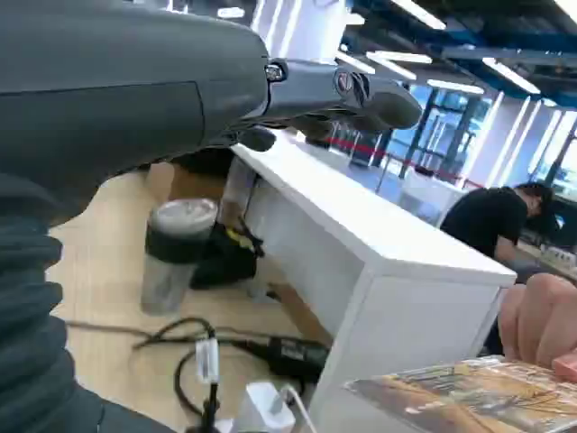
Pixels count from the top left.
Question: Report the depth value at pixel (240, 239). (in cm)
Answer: The depth is 79.7 cm.

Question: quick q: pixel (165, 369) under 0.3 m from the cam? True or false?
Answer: false

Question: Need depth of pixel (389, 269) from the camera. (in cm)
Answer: About 33.3 cm from the camera.

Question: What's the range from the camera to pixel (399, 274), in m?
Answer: It's roughly 0.341 m from the lens.

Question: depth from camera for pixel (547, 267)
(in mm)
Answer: It's roughly 1958 mm from the lens.

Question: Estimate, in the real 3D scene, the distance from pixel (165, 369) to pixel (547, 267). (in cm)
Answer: Just about 213.9 cm.

